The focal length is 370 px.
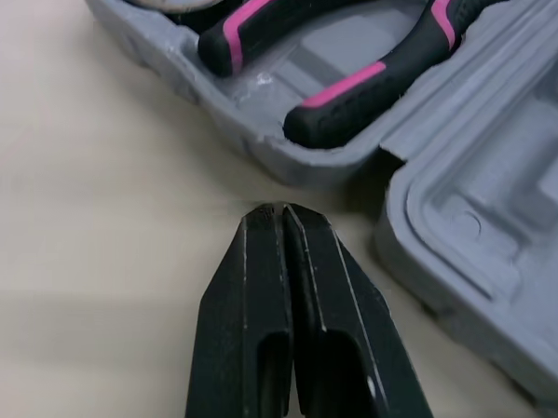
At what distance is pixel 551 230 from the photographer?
9.8cm

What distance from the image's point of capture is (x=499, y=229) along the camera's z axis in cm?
9.9

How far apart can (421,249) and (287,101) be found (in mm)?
65

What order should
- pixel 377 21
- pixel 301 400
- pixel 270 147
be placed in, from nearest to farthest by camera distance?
pixel 301 400 → pixel 270 147 → pixel 377 21

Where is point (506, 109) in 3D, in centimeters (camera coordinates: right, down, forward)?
(6.4, -2.8, 10.3)

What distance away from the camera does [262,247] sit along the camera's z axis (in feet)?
0.225

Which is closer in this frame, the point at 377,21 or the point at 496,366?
the point at 496,366

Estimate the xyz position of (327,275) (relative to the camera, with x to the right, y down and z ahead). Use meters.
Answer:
(0.009, 0.012, 0.065)

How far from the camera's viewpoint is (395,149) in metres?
0.090

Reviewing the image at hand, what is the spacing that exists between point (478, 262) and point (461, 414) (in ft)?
0.117

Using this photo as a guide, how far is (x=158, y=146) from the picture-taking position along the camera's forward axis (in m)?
0.120

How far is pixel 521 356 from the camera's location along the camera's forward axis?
76mm

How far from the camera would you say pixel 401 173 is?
0.087 metres

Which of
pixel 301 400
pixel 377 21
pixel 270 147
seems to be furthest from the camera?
pixel 377 21

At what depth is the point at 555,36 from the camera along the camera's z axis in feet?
0.373

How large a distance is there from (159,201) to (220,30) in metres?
0.056

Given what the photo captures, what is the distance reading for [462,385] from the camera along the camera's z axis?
0.280ft

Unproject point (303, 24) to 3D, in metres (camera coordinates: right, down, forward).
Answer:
(0.009, -0.067, 0.132)

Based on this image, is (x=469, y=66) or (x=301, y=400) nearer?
(x=301, y=400)

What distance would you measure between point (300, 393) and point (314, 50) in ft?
0.358

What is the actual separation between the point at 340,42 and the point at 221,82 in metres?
0.046

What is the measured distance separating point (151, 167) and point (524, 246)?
4.40 inches

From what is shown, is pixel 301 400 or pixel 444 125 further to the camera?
pixel 444 125
